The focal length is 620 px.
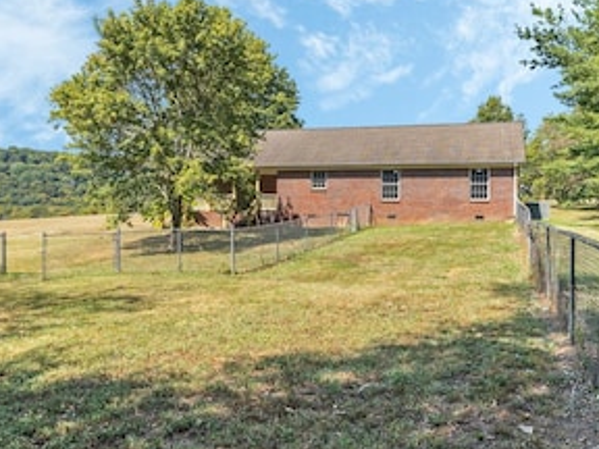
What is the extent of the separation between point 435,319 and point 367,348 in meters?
1.76

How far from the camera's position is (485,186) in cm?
2796

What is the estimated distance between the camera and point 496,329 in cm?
746

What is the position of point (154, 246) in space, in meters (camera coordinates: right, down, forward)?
(-5.54, 0.84, 24.75)

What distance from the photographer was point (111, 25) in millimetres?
20673

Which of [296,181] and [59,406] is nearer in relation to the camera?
[59,406]

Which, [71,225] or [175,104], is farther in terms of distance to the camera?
[71,225]

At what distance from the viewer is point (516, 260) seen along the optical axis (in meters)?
14.0

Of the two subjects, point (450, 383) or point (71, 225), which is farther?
point (71, 225)

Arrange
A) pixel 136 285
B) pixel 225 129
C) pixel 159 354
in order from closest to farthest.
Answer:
pixel 159 354, pixel 136 285, pixel 225 129

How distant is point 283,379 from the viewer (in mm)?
5866

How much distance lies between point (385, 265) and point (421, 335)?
24.3 ft

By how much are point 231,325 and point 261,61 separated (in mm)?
16433

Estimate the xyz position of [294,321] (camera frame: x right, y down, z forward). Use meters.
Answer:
(-0.04, 1.32, 8.55)

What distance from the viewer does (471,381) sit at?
554 centimetres

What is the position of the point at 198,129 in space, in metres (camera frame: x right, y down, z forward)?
(-3.32, -3.21, 21.24)

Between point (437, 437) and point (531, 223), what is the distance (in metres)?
8.10

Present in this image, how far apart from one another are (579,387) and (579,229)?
55.1 ft

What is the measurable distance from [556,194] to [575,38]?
62.0 ft

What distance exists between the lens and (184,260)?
17.7m

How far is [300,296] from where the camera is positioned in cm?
1072

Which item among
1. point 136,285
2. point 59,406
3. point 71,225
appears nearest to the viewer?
point 59,406

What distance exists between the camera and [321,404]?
5.12 metres
